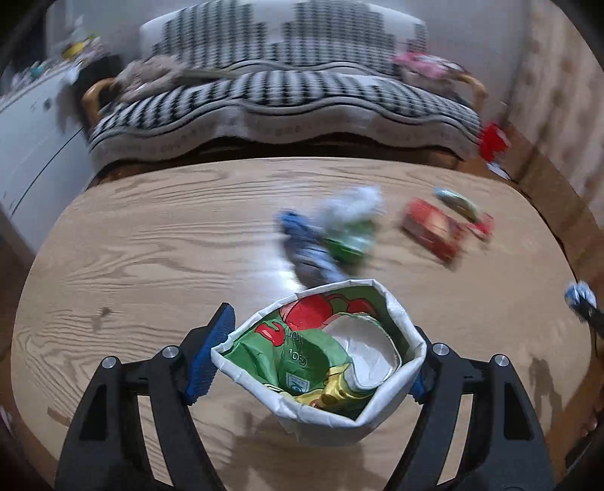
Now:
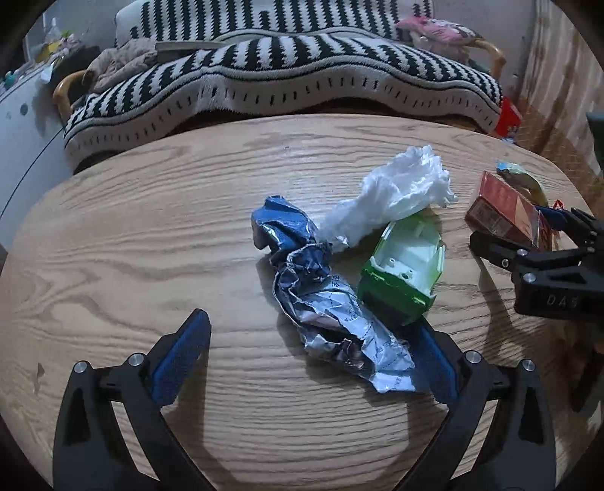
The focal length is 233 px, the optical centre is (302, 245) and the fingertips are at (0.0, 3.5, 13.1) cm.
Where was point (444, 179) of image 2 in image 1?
[379, 203]
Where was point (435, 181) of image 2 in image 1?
[372, 205]
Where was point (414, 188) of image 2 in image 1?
[358, 209]
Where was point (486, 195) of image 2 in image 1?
[411, 212]
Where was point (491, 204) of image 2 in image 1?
[413, 217]
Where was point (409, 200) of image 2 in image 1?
[357, 214]
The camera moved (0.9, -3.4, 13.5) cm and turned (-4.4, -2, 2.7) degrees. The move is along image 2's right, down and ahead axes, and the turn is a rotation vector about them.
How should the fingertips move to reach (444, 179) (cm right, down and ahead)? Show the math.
Same point in image 1: (379, 203)
Lens distortion: too large to triangulate
Depth by eye: about 11.6 cm
Right of the camera: about 8.4 cm
Down from the camera: about -4.0 cm
Offset = (right, down, depth) - fingertips = (8.4, -4.0, 11.6) - (0.0, 3.5, 13.1) = (8.4, -7.5, -1.5) cm
Is that point where the fingertips would close? no
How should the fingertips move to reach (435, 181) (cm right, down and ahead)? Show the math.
Same point in image 1: (372, 205)
Lens distortion: too large to triangulate
Depth by eye: about 11.5 cm
Right of the camera: about 7.7 cm
Down from the camera: about -3.7 cm
Offset = (right, down, depth) - fingertips = (7.7, -3.7, 11.5) - (0.0, 3.5, 13.1) = (7.7, -7.2, -1.6) cm
Is that point where the fingertips would close? no
